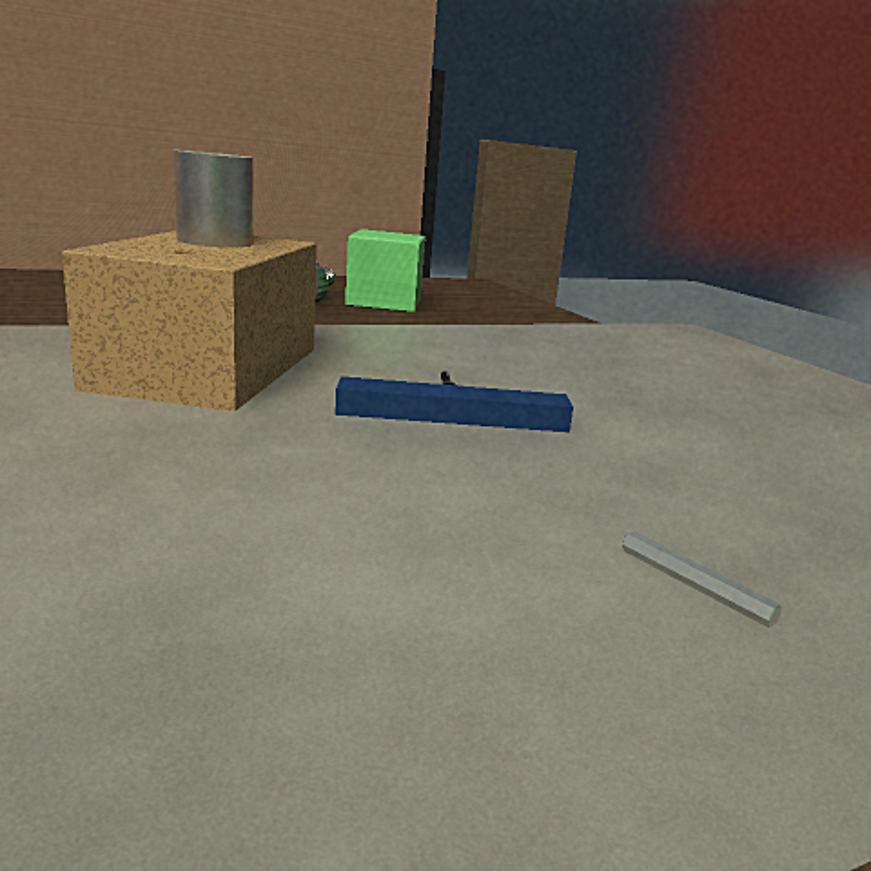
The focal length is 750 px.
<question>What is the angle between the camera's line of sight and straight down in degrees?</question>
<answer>69</answer>
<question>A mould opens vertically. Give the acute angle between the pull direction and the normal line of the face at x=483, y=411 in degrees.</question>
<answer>89</answer>
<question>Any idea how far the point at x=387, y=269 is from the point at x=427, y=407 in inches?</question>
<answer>8.5</answer>
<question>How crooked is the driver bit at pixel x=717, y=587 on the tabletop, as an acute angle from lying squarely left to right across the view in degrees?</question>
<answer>51</answer>
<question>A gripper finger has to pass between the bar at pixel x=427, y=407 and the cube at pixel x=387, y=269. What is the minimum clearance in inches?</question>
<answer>7.7</answer>
